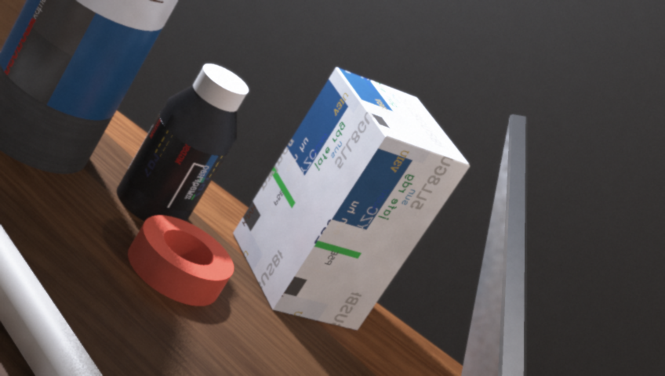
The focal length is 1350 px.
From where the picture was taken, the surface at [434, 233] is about one thousand one hundred twenty-four millimetres away.
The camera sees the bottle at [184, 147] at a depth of seven hundred eighty-seven millimetres.
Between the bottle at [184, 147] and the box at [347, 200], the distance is one hundred one millimetres.
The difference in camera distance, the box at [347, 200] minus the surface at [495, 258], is two hundred fifty-six millimetres.
